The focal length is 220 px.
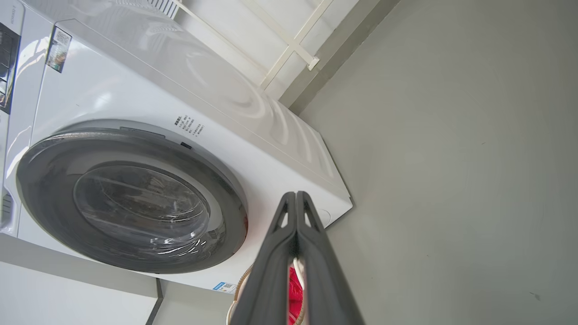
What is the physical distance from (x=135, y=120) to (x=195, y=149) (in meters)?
0.109

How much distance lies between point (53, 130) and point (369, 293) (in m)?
0.685

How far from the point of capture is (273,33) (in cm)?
113.3

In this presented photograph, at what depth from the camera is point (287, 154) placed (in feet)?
1.732

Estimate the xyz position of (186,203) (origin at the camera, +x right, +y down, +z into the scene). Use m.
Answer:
(-0.262, 0.054, 0.564)

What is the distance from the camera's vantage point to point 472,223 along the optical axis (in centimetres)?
38.6

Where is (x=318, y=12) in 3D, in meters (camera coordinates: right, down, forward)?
(0.139, -0.817, 1.046)

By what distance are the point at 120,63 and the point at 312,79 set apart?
92.7 cm

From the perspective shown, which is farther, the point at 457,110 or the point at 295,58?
the point at 295,58

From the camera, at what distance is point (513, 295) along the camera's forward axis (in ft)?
0.992

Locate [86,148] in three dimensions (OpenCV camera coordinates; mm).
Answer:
(-344, -58, 366)

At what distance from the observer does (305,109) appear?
119.2 cm

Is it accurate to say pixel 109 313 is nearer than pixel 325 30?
No

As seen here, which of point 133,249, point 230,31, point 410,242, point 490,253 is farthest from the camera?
point 230,31

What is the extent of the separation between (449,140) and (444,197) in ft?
0.459

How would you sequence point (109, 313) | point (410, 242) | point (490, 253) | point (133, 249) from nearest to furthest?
point (490, 253), point (410, 242), point (133, 249), point (109, 313)

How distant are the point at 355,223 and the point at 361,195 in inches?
3.23

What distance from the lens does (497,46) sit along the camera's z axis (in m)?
0.489

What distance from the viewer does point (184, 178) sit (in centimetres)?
44.3

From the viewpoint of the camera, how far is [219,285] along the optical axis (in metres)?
0.774

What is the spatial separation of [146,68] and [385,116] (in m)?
0.626

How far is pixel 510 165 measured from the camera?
1.234 ft

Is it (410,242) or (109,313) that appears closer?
(410,242)
